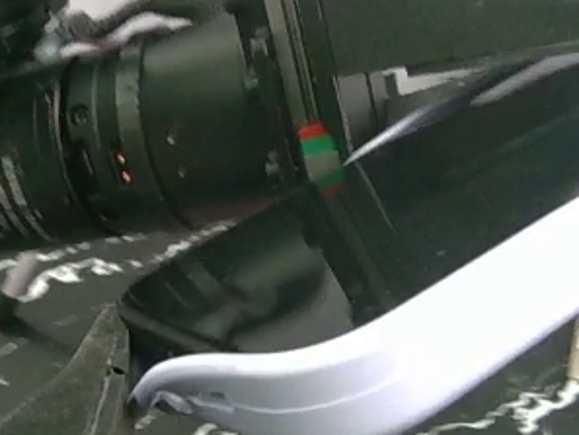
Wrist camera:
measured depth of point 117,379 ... 10.4 centimetres.
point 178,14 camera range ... 19.8 centimetres.
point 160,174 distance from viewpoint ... 19.4 centimetres.
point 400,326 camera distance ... 8.6 centimetres.
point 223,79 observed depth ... 18.5 centimetres.
